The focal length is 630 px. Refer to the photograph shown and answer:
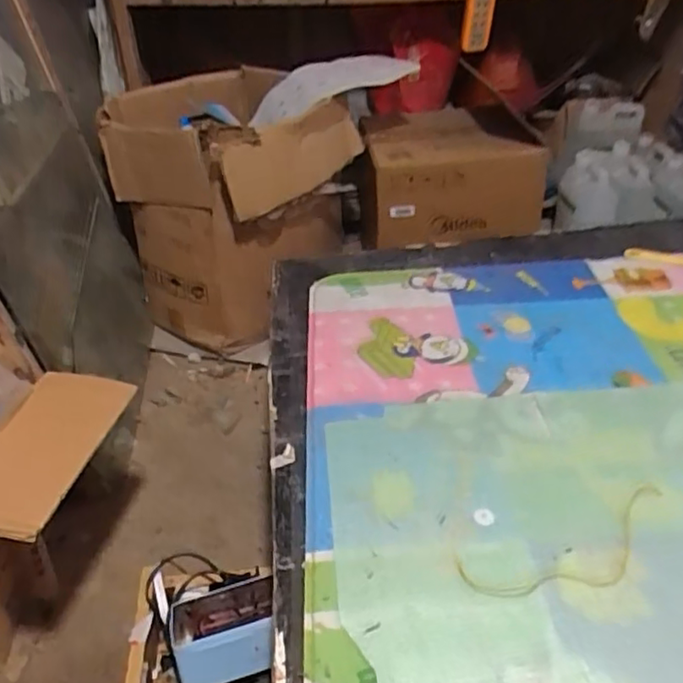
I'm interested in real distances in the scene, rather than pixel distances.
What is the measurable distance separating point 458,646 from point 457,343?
40.9cm

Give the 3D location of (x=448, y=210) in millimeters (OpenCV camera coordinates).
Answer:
(226, -276, 1352)

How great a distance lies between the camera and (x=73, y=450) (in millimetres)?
690

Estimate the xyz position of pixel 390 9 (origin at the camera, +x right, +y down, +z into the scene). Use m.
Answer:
(0.105, -0.720, 1.387)

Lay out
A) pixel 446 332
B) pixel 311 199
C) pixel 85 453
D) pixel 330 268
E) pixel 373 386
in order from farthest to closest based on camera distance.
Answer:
pixel 311 199 → pixel 330 268 → pixel 446 332 → pixel 373 386 → pixel 85 453

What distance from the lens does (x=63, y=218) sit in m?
1.221

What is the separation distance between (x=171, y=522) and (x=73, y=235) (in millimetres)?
610

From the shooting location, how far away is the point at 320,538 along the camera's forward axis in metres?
0.610

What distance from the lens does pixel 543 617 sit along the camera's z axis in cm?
53.5

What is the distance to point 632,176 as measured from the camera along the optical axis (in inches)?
58.39

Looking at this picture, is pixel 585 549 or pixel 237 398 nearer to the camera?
pixel 585 549

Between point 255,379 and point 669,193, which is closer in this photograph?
point 255,379

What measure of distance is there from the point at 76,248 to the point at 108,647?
0.754 meters

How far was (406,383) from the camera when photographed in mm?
791

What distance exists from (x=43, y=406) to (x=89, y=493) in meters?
0.299

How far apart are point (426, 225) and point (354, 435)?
29.56 inches

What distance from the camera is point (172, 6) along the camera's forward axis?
4.137 ft

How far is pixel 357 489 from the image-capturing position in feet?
2.111

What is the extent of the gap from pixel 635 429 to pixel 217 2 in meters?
1.136

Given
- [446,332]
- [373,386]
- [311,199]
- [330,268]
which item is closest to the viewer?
[373,386]

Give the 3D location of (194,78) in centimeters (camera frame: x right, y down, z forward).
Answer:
(-31.9, -57.1, 137.7)

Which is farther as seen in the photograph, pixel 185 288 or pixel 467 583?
pixel 185 288

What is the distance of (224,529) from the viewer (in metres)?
0.979
